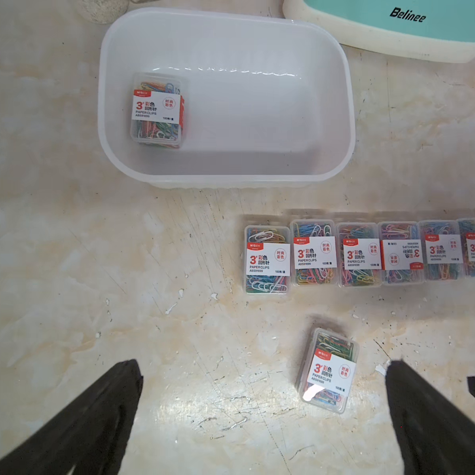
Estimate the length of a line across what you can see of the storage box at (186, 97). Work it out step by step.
Physical size ≈ 24.3 cm
Edges: (97, 97), (353, 97)
Size in pixels = 353 - 97 = 256 px
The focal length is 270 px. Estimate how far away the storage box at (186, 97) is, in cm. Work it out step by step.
Distance from the camera = focal length * physical size / size in pixels = 270 * 24.3 / 256 = 25.6 cm
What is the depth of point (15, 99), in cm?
28.6
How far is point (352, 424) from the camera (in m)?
0.295
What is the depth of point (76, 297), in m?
0.271
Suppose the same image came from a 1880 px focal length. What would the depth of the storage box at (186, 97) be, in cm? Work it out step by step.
Distance from the camera = focal length * physical size / size in pixels = 1880 * 24.3 / 256 = 178.5 cm
